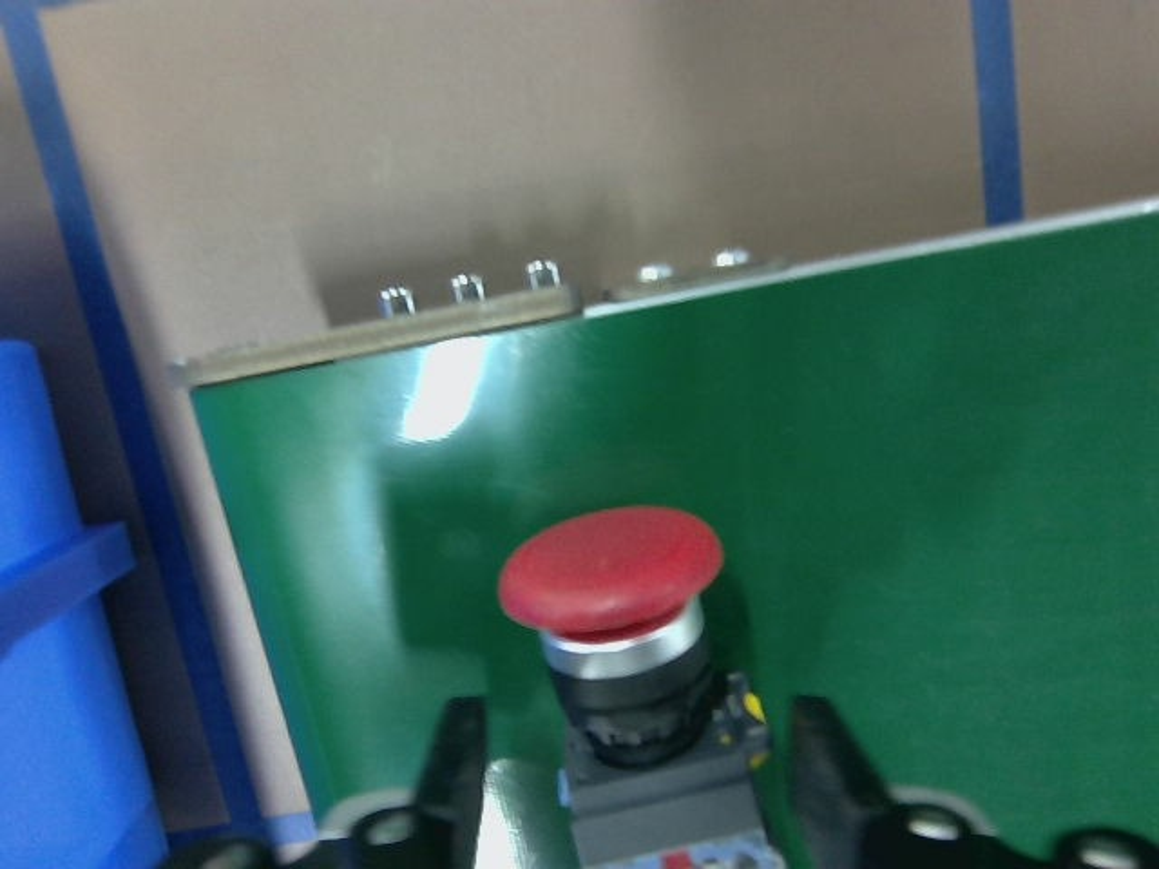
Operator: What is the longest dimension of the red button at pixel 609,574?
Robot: 4.2 centimeters
